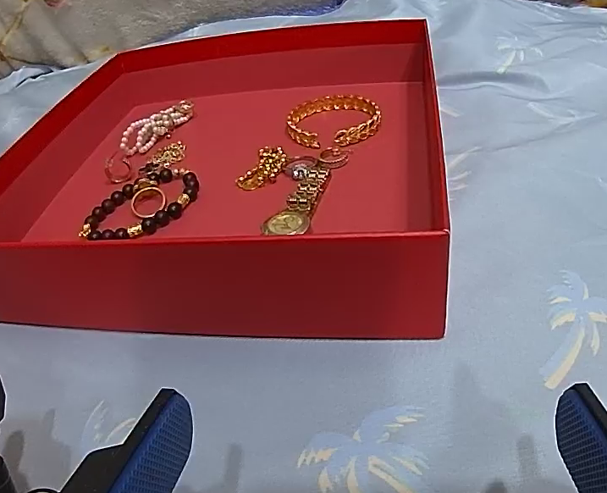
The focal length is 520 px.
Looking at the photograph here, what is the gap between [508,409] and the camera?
15.6 cm

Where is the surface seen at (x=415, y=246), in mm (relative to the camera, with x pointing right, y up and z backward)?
(34, 0, -159)

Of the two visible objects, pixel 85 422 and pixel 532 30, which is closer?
pixel 85 422

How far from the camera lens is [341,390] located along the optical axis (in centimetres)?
17.5

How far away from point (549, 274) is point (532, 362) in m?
0.049

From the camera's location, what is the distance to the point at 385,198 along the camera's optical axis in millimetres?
259

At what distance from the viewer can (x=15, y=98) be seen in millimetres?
454

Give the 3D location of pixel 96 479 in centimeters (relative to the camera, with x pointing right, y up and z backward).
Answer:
(-3.7, -4.0, -8.0)

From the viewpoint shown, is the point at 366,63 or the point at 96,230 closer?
the point at 96,230

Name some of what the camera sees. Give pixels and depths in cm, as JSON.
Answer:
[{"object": "red box", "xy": [203, 282], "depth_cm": 18.4}]

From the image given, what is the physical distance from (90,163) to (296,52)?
0.167 meters

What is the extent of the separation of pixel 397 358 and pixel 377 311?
19mm

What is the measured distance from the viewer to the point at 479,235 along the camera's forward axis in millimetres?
226

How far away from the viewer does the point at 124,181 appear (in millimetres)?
317

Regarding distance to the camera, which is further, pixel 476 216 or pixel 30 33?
pixel 30 33

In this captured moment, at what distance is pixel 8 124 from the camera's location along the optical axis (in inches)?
16.44

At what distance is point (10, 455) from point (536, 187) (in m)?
0.268

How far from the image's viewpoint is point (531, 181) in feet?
0.818
